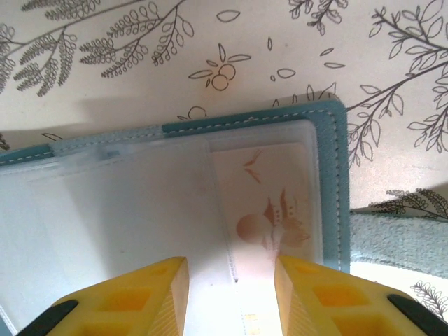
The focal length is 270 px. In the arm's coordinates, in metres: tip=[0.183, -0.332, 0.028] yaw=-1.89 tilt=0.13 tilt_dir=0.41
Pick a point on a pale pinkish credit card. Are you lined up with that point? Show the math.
Pale pinkish credit card: at (270, 203)
Going straight down, the gripper lands at: (233, 253)
Offset right in the image ≈ 0.012 m
Offset up in the image ≈ 0.021 m
Image right, in the arm's axes = (cos(yaw), sin(yaw)) = (cos(-1.89), sin(-1.89)) = (-0.314, -0.949)
Image up, in the arm's axes = (-sin(yaw), cos(yaw)) = (0.949, -0.314)
Move = offset right * image right + offset up * image up = 0.012 * (-0.314, -0.949) + 0.021 * (0.949, -0.314) = (0.016, -0.018) m
Target = tip + move = (0.183, -0.332) + (0.016, -0.018) = (0.199, -0.350) m
Length of the move = sqrt(0.016^2 + (-0.018)^2) = 0.024 m
Lined up (within 0.02 m)? 0.024 >= 0.02, so no
